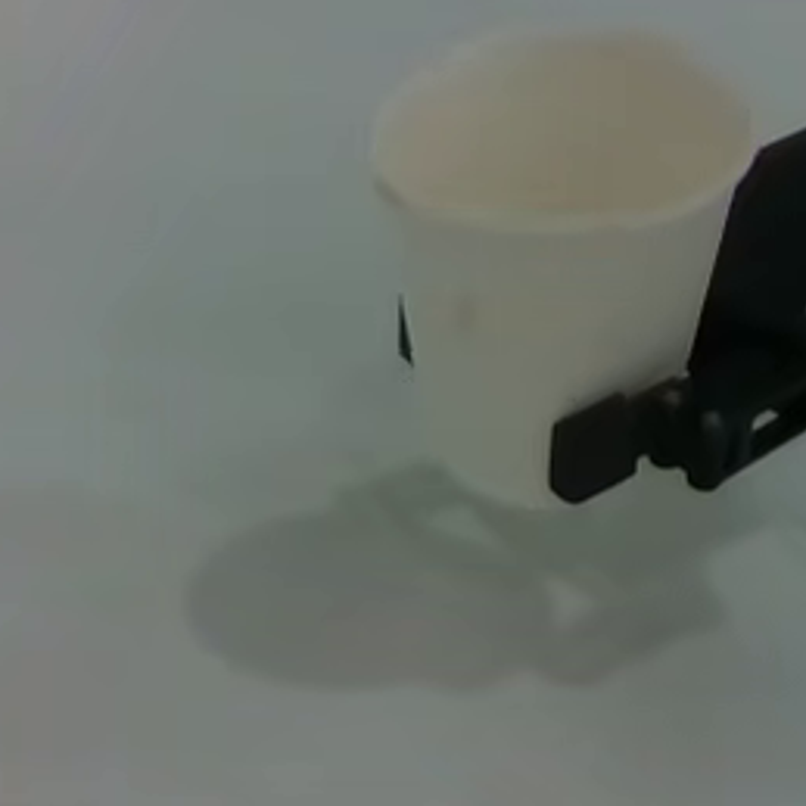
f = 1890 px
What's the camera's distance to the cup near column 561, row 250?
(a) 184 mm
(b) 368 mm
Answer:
b
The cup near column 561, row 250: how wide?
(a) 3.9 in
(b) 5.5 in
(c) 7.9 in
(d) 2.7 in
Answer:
d
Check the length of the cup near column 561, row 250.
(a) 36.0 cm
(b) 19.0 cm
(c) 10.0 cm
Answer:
c
